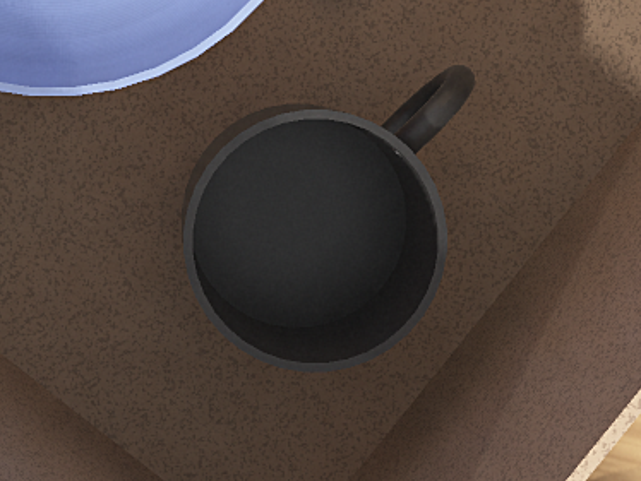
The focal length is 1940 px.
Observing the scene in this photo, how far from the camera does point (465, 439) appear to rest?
0.64 metres

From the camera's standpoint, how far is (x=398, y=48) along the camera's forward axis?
0.73 metres

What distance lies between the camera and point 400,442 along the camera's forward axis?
2.344 ft

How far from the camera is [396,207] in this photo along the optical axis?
73.0 cm

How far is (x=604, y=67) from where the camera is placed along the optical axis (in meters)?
0.73
